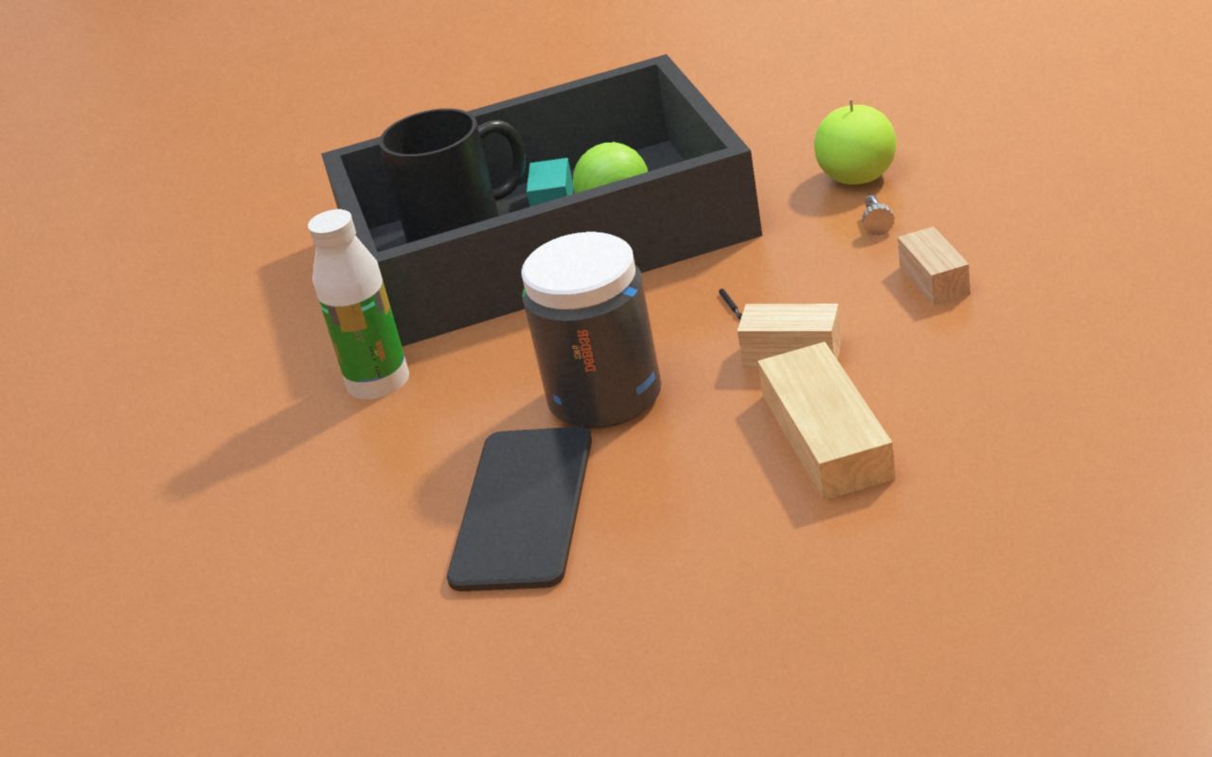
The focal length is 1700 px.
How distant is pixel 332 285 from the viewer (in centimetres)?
116.6

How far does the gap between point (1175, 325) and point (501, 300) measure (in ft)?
1.570

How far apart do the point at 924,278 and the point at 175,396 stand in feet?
1.821

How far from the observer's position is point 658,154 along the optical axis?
1440mm

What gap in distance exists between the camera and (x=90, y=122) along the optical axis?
1.704 metres

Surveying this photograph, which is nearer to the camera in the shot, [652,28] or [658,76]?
[658,76]

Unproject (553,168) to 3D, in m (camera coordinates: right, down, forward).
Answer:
(-0.043, -0.171, 1.392)

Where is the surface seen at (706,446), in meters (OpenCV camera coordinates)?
(0.066, 0.044, 1.109)

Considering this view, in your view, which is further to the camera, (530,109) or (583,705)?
(530,109)

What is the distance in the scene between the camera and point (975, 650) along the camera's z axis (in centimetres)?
92.4

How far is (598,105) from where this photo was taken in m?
1.421

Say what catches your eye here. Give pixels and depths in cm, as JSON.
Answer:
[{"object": "block", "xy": [827, 421], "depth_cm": 106.1}, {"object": "jar", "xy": [591, 329], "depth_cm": 109.2}]

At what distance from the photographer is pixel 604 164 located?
4.349 ft

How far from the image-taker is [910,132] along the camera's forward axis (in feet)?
4.607

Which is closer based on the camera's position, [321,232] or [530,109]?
[321,232]

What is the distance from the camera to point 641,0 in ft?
5.641

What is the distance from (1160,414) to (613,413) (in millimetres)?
348

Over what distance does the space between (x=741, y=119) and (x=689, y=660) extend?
0.648 metres
